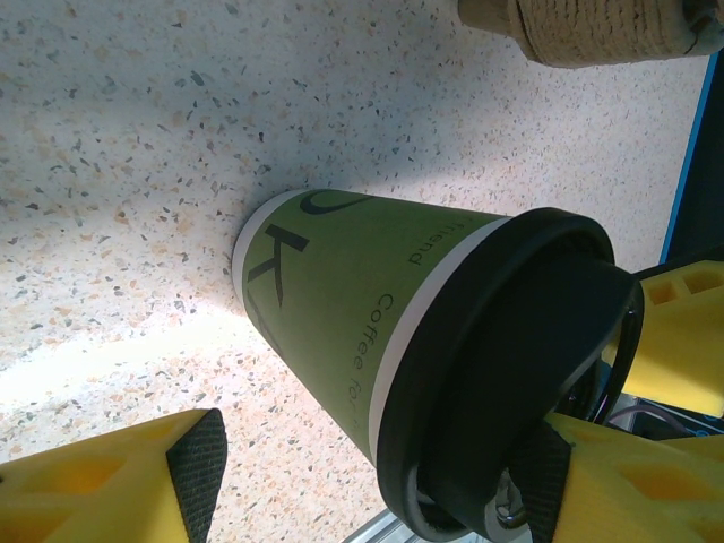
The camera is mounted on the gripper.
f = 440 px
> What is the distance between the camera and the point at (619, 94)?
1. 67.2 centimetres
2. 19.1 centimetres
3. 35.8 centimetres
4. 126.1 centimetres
3. 35.8 centimetres
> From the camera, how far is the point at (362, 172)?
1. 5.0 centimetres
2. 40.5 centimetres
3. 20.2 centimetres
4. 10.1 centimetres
3. 20.2 centimetres
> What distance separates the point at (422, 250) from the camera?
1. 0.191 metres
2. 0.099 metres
2. 0.099 metres
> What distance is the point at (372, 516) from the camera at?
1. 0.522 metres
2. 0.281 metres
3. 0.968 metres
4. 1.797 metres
2. 0.281 metres
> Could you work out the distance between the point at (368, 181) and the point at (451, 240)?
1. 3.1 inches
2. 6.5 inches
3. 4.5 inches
3. 4.5 inches
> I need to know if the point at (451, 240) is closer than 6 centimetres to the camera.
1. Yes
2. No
2. No
